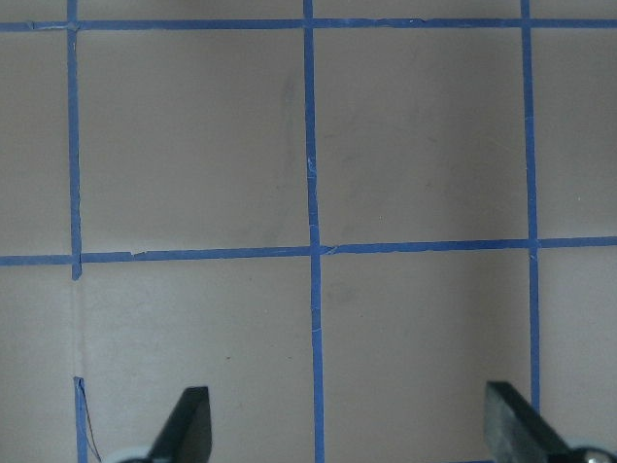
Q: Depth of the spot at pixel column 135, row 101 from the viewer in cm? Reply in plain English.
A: Close to 46.7 centimetres.
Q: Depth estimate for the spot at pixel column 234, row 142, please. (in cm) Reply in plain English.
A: Around 47.3 centimetres.
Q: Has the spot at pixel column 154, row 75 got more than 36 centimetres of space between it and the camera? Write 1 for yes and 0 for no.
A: 1
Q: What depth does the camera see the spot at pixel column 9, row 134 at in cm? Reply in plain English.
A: Estimated at 46.1 centimetres.
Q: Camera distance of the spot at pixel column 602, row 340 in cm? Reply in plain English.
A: Its depth is about 49.6 centimetres.
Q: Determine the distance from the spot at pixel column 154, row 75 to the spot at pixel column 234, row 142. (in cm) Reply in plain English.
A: Around 10.7 centimetres, point to point.
